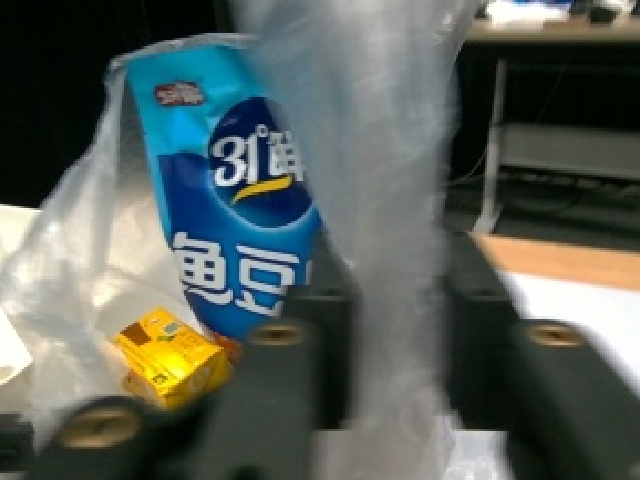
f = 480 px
Q: How much farther away does the surface at (638, 45) sit than the surface at (326, 326), in cm?
A: 92.6 centimeters
Q: I need to know which of the surface at (419, 363) and the surface at (76, 14) is farther from the camera.
A: The surface at (76, 14)
Q: Find the depth of the surface at (58, 5). (in cm)
A: 133.7 centimeters
Q: I need the actual distance from the surface at (58, 5) to the surface at (638, 45), not the on-screen one. (in cm)
A: 145.3 centimeters
